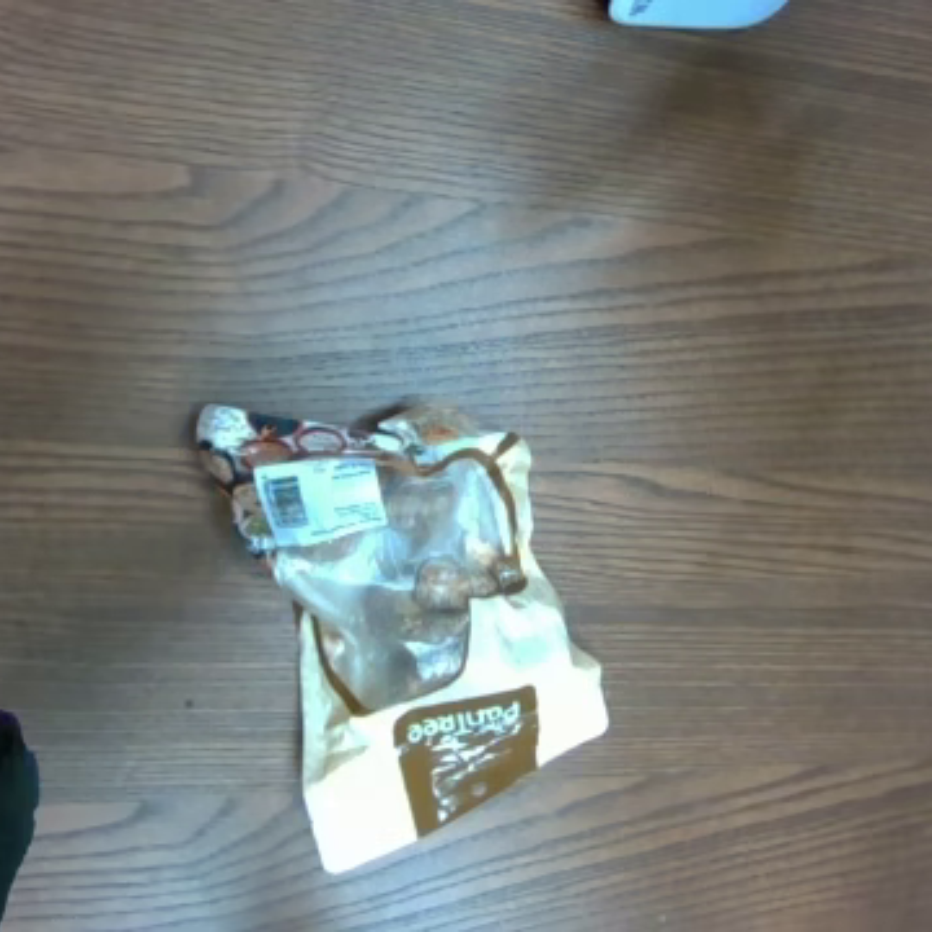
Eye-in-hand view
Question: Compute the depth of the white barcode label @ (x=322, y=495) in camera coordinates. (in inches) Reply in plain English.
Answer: The white barcode label @ (x=322, y=495) lies at roughly 13.6 inches from the camera.

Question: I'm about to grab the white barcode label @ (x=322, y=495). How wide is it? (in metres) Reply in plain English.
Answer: A grasp on the white barcode label @ (x=322, y=495) requires a jaw opening of about 0.047 metres.

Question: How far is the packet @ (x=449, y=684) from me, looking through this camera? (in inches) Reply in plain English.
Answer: Measured from the camera, the packet @ (x=449, y=684) is 14.6 inches away.

